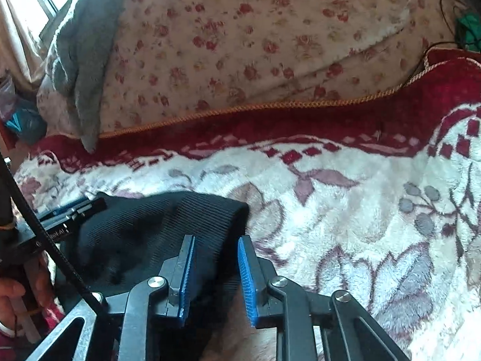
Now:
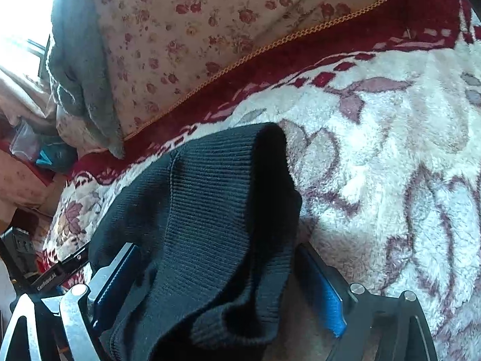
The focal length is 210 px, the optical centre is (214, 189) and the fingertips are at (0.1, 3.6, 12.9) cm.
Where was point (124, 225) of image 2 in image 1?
[114, 235]
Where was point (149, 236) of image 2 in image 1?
[131, 249]
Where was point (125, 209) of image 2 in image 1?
[119, 223]
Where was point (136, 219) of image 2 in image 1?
[125, 233]
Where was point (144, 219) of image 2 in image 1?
[131, 235]
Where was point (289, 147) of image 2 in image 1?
[249, 208]
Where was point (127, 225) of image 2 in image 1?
[117, 236]
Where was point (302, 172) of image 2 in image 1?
[252, 229]
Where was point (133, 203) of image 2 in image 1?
[129, 222]
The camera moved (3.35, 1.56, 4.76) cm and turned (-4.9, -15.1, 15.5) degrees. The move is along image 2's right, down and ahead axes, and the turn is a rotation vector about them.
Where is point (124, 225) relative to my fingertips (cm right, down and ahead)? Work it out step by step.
Match in image 1: (114, 235)
Lens distortion: large, but it mostly cancels out here
Corrected for the turn = (114, 235) rotated by (4.9, 15.1, -15.5) degrees = (188, 229)
Disparity in x = 188 - 124 = 64 px
Pixels from centre = 188 - 214 = -26 px
Depth = (focal length * move right - pixels from centre * move ahead) / disparity = (210 * 3.35 - (-26) * 4.76) / 64 = (703.5 - (-123.76)) / 64 = 827.26 / 64 = 12.9 cm
Right of the camera ≈ -6.0 cm
Down from the camera ≈ 2.4 cm
Offset = (right, down, depth) - fingertips = (-6.0, 2.4, 12.9) - (0.1, 3.6, 12.9) = (-6.1, -1.2, 0.0) cm
If I closed now, would that point be between the fingertips? no
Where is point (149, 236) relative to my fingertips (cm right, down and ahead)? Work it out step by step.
Match in image 1: (131, 249)
Lens distortion: small
Corrected for the turn = (131, 249) rotated by (4.9, 15.1, -15.5) degrees = (206, 239)
Disparity in x = 206 - 149 = 57 px
Pixels from centre = 206 - 214 = -8 px
Depth = (focal length * move right - pixels from centre * move ahead) / disparity = (210 * 3.35 - (-8) * 4.76) / 57 = (703.5 - (-38.08)) / 57 = 741.58 / 57 = 13.0 cm
Right of the camera ≈ -4.2 cm
Down from the camera ≈ 3.1 cm
Offset = (right, down, depth) - fingertips = (-4.2, 3.1, 13.0) - (0.1, 3.6, 12.9) = (-4.3, -0.5, 0.1) cm
If I closed now, would that point be between the fingertips? maybe
